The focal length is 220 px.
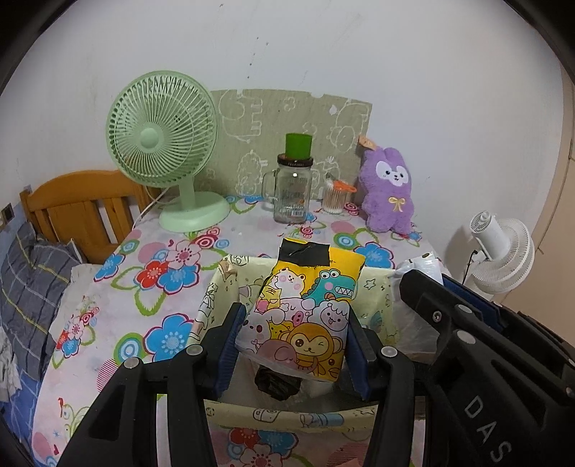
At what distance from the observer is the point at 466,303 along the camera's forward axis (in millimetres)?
71

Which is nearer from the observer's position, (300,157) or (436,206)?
(300,157)

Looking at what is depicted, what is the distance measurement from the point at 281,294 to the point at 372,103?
0.541 meters

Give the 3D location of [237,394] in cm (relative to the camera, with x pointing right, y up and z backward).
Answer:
(-5.6, -15.2, -19.4)

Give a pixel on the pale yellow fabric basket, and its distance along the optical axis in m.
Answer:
[230,277], 0.223 m

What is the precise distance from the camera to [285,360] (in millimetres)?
88

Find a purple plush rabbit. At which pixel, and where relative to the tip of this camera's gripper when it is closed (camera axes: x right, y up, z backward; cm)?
(390, 192), offset (22.5, 16.5, -31.6)

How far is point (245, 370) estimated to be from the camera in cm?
21.5

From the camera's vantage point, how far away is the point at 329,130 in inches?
18.85

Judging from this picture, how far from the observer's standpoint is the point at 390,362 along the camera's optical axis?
0.067m

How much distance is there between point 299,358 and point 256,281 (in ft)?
0.494

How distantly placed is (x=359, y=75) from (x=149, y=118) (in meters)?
0.459

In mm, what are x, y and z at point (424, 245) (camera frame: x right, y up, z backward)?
(316, 13, -452)

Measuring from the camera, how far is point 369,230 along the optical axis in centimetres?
48.1

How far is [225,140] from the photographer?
0.487 meters

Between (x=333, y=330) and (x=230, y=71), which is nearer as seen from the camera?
(x=333, y=330)

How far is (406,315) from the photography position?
0.109 meters

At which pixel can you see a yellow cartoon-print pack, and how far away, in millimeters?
[306, 313], 101 millimeters

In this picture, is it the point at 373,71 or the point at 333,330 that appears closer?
the point at 333,330

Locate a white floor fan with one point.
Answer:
[503, 252]

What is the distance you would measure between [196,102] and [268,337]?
1.104 feet

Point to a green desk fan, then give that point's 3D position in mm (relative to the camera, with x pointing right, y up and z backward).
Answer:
[162,144], at (-200, 168, -275)

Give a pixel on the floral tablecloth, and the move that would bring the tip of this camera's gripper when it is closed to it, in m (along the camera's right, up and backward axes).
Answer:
(169, 273), offset (-0.201, -0.003, -0.198)
